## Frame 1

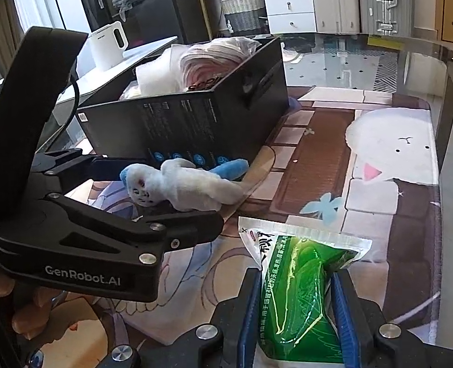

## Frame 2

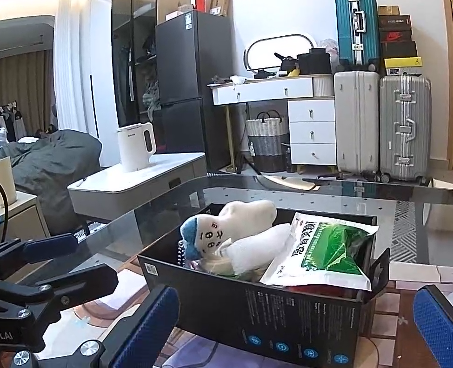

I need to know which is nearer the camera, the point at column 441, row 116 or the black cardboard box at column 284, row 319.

The black cardboard box at column 284, row 319

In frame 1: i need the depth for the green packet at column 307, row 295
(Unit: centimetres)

10 centimetres

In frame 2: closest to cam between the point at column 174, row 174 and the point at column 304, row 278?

The point at column 304, row 278

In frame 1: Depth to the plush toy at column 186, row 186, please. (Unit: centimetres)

17 centimetres

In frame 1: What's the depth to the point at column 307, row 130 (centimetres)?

24 centimetres

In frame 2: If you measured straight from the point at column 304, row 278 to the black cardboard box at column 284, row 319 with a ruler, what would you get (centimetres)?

3 centimetres

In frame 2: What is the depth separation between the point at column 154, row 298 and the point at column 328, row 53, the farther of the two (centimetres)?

167 centimetres

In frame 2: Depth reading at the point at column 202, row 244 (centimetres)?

22 centimetres

